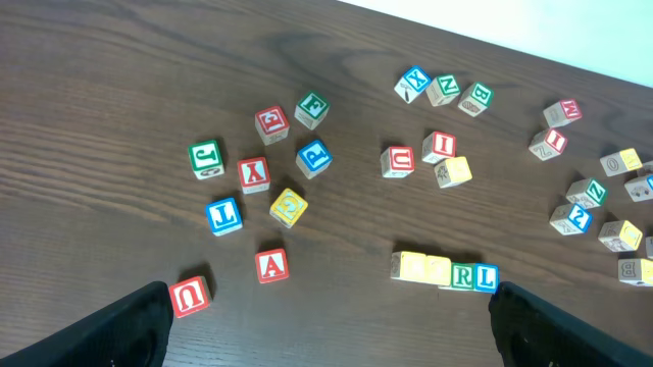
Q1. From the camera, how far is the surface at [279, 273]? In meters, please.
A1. Roughly 0.334 m

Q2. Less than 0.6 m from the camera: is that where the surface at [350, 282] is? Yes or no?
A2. Yes

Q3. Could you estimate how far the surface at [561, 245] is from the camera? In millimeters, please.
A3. Roughly 446 mm

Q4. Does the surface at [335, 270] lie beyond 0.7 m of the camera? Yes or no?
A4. No

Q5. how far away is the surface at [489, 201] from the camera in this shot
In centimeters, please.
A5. Roughly 44.1 cm

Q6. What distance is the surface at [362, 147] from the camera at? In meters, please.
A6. Roughly 0.423 m

